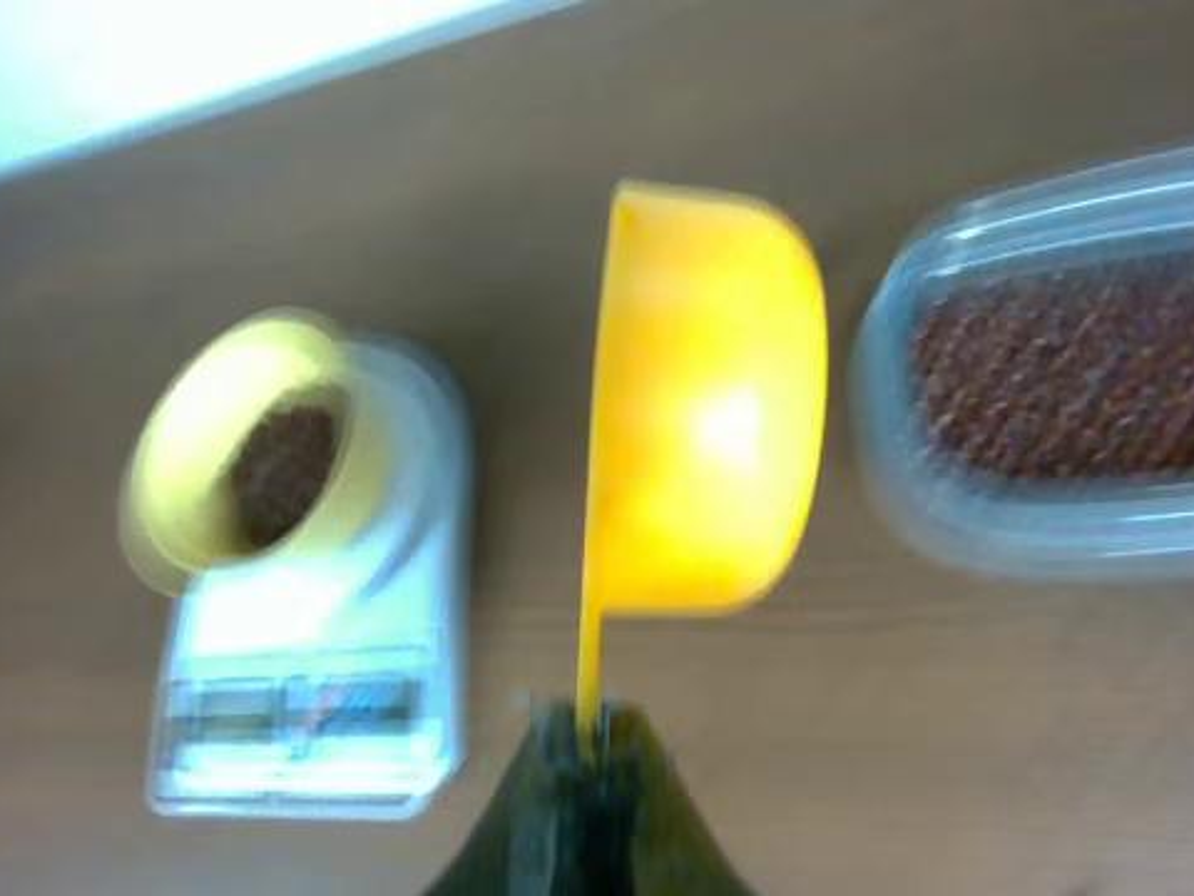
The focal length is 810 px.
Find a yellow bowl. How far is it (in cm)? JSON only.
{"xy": [274, 362], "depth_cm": 39.5}
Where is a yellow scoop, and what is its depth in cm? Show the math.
Pixel: (712, 307)
Edges: (591, 453), (817, 468)
Span in the image = √((817 − 591)² + (468 − 453)²) = 226 px
Physical span ≈ 2.9 cm
Depth = focal length × physical span / span in the image = 810 × 2.9 / 226 = 10.4 cm
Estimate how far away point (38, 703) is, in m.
0.461
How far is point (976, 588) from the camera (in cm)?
31.3
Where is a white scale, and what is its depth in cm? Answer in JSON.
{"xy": [307, 730], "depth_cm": 37.3}
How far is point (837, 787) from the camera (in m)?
0.305
